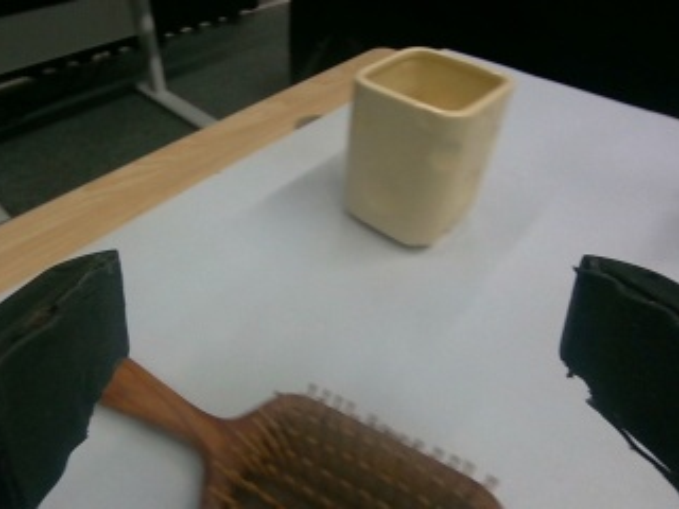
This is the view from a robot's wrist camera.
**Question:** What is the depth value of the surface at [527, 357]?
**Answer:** 29 cm.

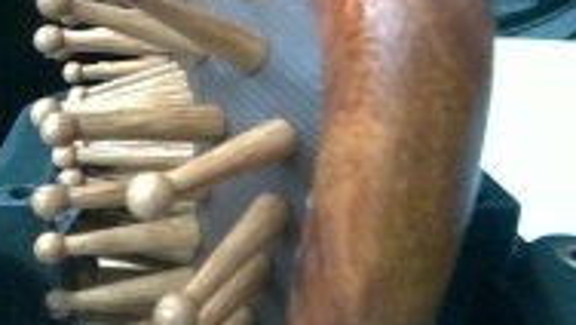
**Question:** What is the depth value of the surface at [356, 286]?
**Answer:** 6 cm.

